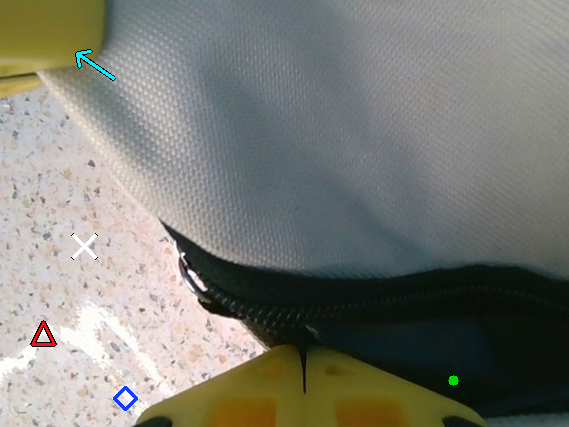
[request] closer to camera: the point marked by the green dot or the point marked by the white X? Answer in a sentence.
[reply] Of the point marked by the green dot and the point marked by the white X, the lower depth value goes to the point marked by the green dot.
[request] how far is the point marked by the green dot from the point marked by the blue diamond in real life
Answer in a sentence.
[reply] The direct distance between the point marked by the blue diamond and the point marked by the green dot works out to 4.7 in.
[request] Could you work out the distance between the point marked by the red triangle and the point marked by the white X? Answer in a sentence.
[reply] Going straight from the point marked by the red triangle to the point marked by the white X covers 1.7 in.
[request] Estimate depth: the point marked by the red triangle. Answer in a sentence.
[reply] Relative to the camera, the point marked by the red triangle sits at a depth of 6.7 in.
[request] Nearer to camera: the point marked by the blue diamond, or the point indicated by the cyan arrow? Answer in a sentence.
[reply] Depth-wise, of the point marked by the blue diamond and the point indicated by the cyan arrow, the nearer is the point indicated by the cyan arrow.
